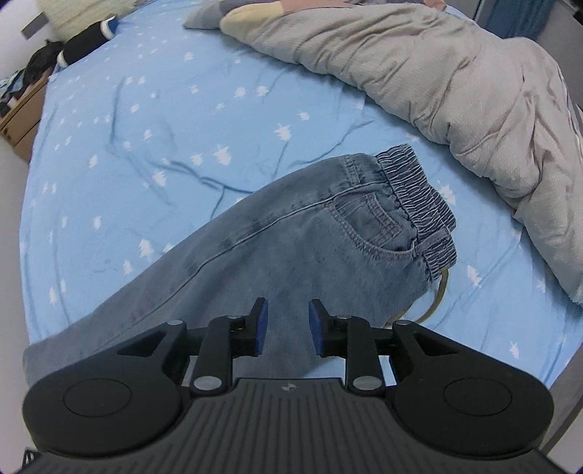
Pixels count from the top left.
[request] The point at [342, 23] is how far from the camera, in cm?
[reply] The point at [342, 23] sits about 36.8 cm away.
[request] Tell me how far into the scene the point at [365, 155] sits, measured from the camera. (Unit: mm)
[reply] The depth is 306 mm.
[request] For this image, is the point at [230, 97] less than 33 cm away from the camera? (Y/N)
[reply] N
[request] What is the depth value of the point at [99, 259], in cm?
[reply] Estimated at 37.0 cm.
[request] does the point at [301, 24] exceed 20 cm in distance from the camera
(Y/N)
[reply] Y
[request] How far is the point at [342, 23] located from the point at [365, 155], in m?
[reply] My estimate is 0.298 m.
